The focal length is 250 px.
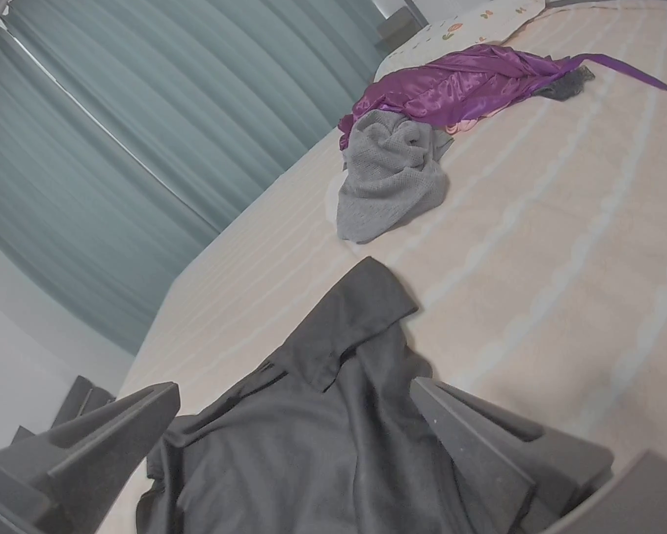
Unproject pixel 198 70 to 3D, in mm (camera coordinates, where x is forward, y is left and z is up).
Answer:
(1055, 711, 1099)

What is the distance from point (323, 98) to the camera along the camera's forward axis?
4.322ft

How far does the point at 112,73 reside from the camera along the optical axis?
889 mm

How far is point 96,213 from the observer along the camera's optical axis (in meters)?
1.261

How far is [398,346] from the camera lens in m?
0.200

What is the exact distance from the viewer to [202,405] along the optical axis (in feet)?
1.101

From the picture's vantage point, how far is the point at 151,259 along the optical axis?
1.540m

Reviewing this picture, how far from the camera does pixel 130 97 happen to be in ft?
3.285

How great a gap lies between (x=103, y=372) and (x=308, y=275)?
2.496 m

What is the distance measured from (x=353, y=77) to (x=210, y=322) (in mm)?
1520

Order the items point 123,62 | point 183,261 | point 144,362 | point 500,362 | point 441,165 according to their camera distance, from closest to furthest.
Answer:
point 500,362 < point 441,165 < point 144,362 < point 123,62 < point 183,261

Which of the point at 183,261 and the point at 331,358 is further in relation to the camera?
the point at 183,261

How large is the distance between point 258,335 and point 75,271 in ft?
7.197

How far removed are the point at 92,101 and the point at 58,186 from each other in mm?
664

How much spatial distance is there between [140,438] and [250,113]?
5.167 feet

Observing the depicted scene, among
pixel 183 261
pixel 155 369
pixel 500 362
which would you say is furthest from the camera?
pixel 183 261

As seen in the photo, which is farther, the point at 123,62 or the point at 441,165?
the point at 123,62

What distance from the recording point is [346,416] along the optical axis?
0.657ft

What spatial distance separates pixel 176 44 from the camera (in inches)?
36.93

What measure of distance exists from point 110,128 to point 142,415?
1.836 m

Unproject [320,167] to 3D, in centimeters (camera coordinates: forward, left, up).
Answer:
(78.1, 3.5, 31.7)

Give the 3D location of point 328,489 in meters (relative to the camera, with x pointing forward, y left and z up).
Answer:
(0.157, -0.003, -0.167)
